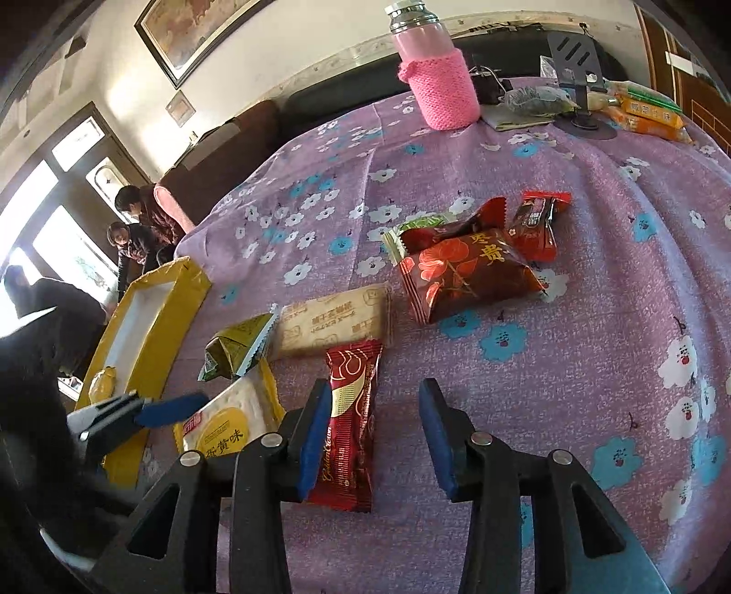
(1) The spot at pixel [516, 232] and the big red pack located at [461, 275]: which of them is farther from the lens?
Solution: The spot at pixel [516, 232].
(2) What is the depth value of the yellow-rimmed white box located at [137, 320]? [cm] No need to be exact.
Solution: It's 34 centimeters away.
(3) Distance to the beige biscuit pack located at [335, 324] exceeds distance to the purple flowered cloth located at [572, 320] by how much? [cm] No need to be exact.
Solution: My estimate is 5 centimeters.
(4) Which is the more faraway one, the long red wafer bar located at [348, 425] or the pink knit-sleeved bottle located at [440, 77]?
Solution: The pink knit-sleeved bottle, by depth.
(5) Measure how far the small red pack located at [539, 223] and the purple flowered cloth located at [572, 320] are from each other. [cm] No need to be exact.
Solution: Roughly 6 centimeters.
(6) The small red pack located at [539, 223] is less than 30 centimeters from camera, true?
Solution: Yes
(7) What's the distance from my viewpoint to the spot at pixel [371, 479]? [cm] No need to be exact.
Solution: The depth is 11 centimeters.
